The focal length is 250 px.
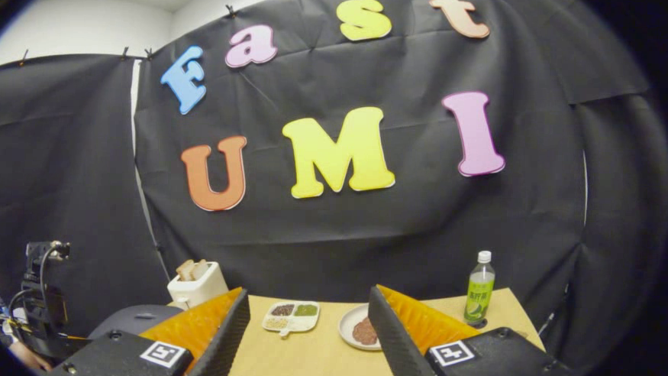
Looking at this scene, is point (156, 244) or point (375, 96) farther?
point (156, 244)

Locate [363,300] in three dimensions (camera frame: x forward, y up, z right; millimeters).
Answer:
(781, -450, 116)

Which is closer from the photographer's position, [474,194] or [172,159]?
[474,194]

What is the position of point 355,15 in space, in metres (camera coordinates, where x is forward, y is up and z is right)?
(0.733, 0.770, 0.110)

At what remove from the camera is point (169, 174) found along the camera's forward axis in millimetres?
868

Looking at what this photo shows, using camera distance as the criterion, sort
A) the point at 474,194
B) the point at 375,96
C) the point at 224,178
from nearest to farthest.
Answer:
1. the point at 474,194
2. the point at 375,96
3. the point at 224,178

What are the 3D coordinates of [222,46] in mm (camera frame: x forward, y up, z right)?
(821, 718, -463)

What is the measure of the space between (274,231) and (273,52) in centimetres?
77.7

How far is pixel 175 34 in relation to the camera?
88.4cm

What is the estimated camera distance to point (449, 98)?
69.2 cm

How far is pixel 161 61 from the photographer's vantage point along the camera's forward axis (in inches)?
32.92

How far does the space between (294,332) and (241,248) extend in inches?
17.45

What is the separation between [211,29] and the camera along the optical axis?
81.3cm

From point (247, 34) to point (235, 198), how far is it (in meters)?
0.801

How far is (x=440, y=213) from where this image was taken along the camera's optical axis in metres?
0.714

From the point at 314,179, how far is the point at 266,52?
60.8 centimetres

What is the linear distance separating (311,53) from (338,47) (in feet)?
0.337

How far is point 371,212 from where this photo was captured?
0.769 metres

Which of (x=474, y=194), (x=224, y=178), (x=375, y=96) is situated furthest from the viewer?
(x=224, y=178)

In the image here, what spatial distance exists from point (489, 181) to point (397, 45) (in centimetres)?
61.2

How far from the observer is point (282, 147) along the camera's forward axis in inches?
32.57

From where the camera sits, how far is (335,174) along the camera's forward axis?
0.798 m

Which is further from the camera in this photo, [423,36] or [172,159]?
[172,159]
